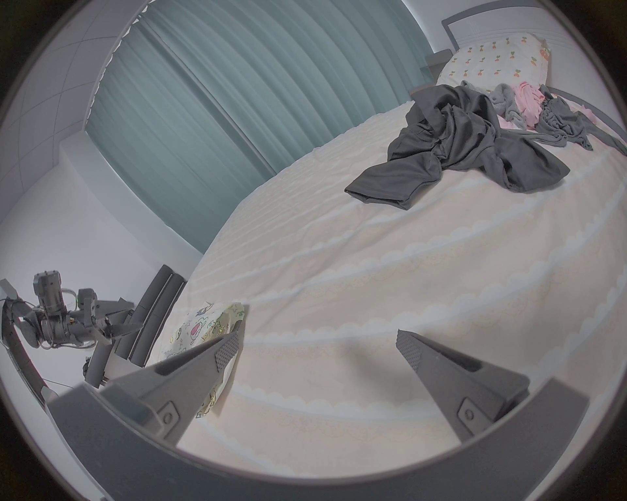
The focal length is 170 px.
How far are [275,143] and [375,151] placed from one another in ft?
3.644

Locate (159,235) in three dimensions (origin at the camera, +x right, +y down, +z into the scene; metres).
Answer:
(-1.975, -0.203, 1.689)

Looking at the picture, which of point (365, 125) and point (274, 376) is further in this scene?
point (365, 125)

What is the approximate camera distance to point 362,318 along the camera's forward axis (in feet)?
0.541

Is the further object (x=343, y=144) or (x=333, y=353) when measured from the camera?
(x=343, y=144)

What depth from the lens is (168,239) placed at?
1.796 meters

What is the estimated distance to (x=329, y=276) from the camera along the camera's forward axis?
22.5 centimetres

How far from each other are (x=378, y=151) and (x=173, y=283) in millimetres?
2370

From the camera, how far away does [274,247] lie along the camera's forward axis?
39.0cm

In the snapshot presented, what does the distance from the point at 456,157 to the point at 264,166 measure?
4.814 feet

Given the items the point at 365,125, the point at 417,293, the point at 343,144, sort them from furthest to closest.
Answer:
the point at 365,125 > the point at 343,144 > the point at 417,293

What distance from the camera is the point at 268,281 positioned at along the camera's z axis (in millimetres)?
311

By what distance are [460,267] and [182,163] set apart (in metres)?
2.063

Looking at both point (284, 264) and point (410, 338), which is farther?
point (284, 264)

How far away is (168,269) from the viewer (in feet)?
5.559

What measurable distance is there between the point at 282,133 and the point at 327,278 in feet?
4.522

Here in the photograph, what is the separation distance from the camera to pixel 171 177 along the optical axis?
1389mm

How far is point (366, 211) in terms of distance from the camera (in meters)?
0.272

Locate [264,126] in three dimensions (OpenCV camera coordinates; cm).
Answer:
(-38.9, -99.3, 112.2)

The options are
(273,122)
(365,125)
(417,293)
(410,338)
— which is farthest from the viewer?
(273,122)

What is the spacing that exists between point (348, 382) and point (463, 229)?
203 mm

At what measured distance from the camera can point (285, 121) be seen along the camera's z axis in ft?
3.598

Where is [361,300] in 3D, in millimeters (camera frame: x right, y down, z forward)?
(53, 54, 179)
